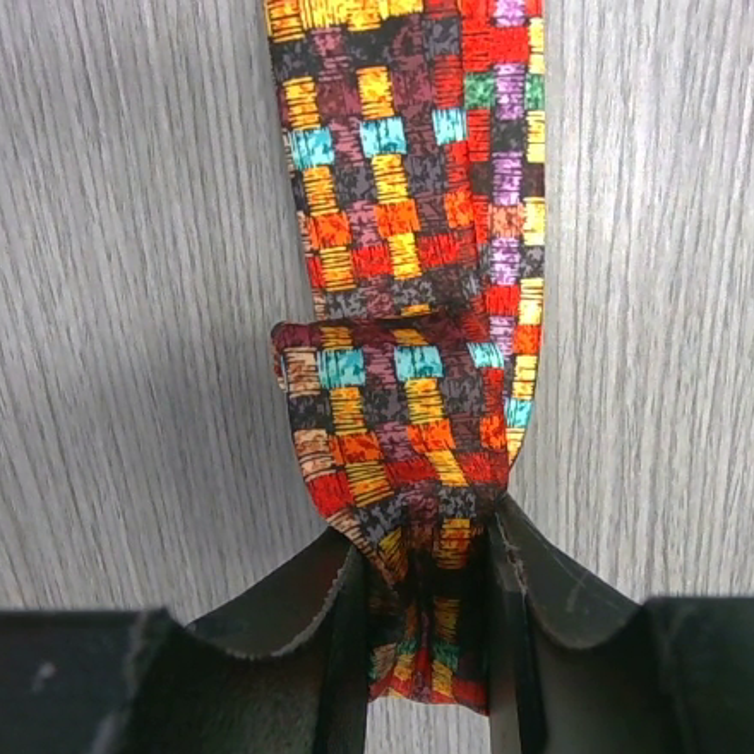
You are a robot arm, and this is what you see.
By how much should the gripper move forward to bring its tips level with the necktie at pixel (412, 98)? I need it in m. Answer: 0.038
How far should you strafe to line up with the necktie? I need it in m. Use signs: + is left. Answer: 0.003
